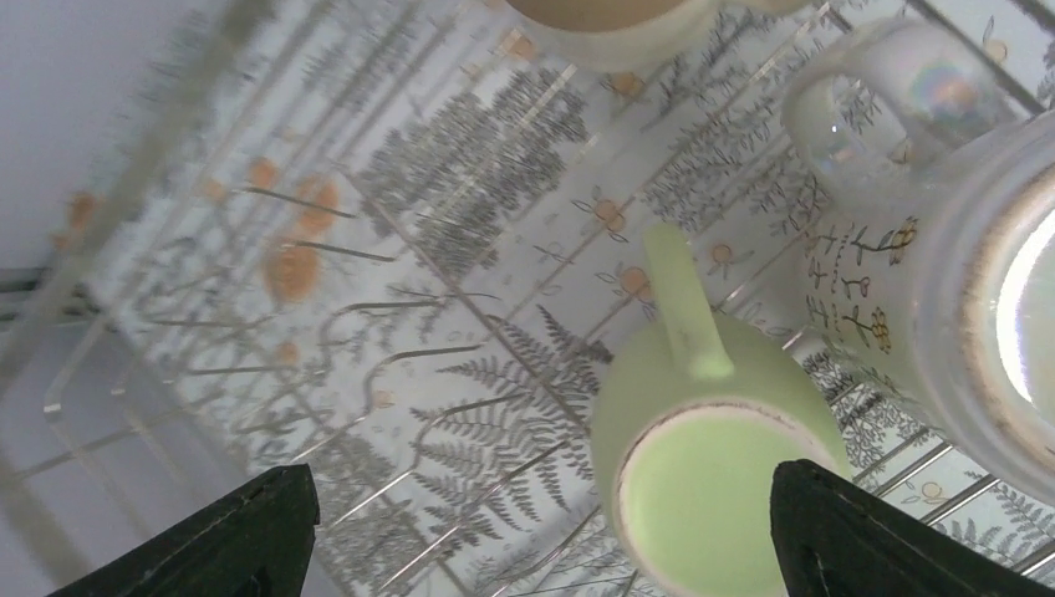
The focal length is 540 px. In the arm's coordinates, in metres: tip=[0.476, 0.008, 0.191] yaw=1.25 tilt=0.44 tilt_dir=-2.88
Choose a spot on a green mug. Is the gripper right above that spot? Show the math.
Green mug: pixel (712, 411)
Spot straight below the gripper: (631, 339)
Offset right in the picture ≈ 0.031 m
Offset up in the picture ≈ 0.001 m
Picture right, in the arm's axes = (cos(yaw), sin(yaw)) = (cos(1.25), sin(1.25)) = (0.315, 0.949)
Picture up, in the arm's axes = (-sin(yaw), cos(yaw)) = (-0.949, 0.315)
Move = offset right × picture right + offset up × picture up = 0.031 × (0.315, 0.949) + 0.001 × (-0.949, 0.315) = (0.009, 0.030) m
Target = tip + move = (0.476, 0.008) + (0.009, 0.030) = (0.485, 0.038) m
Distance to move = √(0.009² + 0.030²) = 0.031 m
Lined up (within 0.02 m)? 0.031 ≥ 0.02, so no
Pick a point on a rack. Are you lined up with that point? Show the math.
Rack: pixel (229, 326)
Spot straight below the gripper: (631, 339)
Offset right in the picture ≈ -0.242 m
Offset up in the picture ≈ 0.003 m
Picture right, in the arm's axes = (cos(yaw), sin(yaw)) = (cos(1.25), sin(1.25)) = (0.315, 0.949)
Picture up, in the arm's axes = (-sin(yaw), cos(yaw)) = (-0.949, 0.315)
Move = offset right × picture right + offset up × picture up = -0.242 × (0.315, 0.949) + 0.003 × (-0.949, 0.315) = (-0.079, -0.229) m
Target = tip + move = (0.476, 0.008) + (-0.079, -0.229) = (0.397, -0.221) m
Distance to move = √((-0.079)² + (-0.229)²) = 0.242 m
Lined up (within 0.02 m)? 0.242 ≥ 0.02, so no
